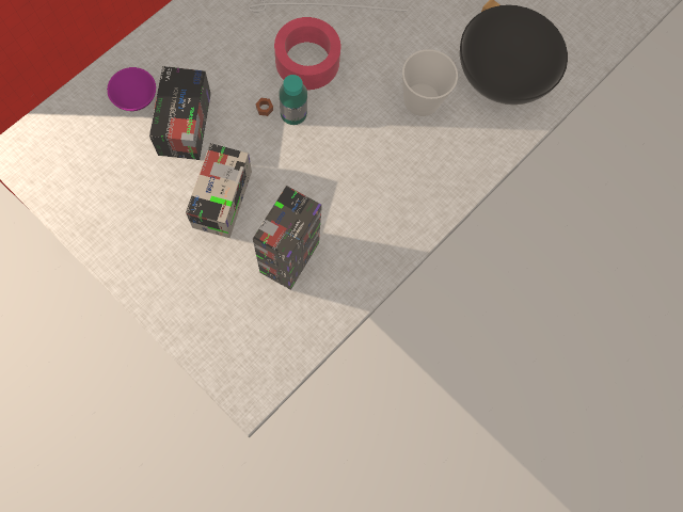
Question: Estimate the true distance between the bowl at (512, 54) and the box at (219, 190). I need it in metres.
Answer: 0.57 meters

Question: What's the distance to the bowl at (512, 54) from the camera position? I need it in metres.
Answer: 1.26 meters

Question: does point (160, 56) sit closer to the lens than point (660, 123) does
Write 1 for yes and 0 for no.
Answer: 1

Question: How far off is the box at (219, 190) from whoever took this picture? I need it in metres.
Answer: 1.09 meters

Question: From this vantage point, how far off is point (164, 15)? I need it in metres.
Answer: 1.26 meters

